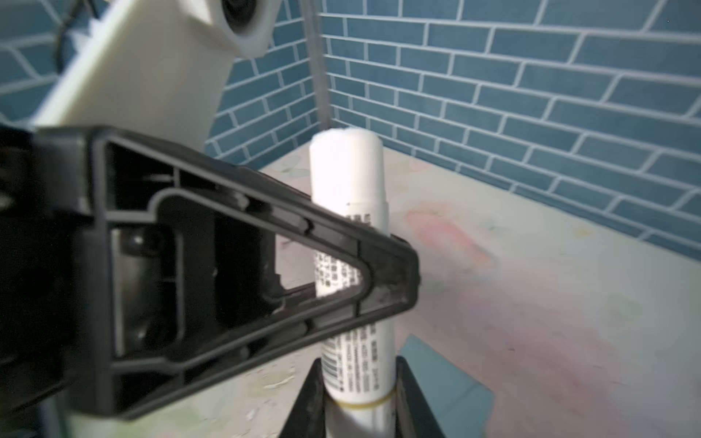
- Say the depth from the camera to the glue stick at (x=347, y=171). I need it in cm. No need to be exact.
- 6 cm from the camera.
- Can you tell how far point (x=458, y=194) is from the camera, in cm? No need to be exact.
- 51 cm.
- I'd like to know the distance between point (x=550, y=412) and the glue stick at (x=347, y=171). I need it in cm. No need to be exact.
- It's about 36 cm.
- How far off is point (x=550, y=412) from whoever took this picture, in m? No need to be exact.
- Approximately 0.27 m.
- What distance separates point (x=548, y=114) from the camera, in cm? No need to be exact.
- 43 cm or so.
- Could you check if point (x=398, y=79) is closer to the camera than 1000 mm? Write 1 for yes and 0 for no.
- 1
